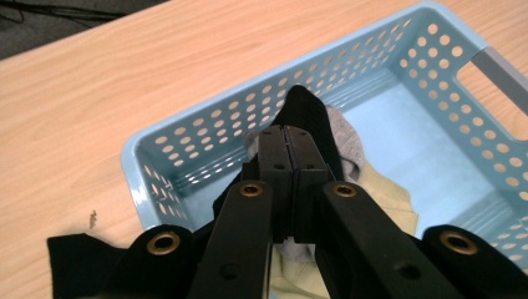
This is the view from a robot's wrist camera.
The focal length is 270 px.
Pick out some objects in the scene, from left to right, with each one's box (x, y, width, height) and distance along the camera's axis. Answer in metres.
- blue plastic basket: [122, 2, 406, 267], 0.305 m
- gray cloth: [243, 130, 16, 31], 0.249 m
- beige cloth: [270, 161, 148, 138], 0.220 m
- gray cloth: [276, 106, 89, 156], 0.253 m

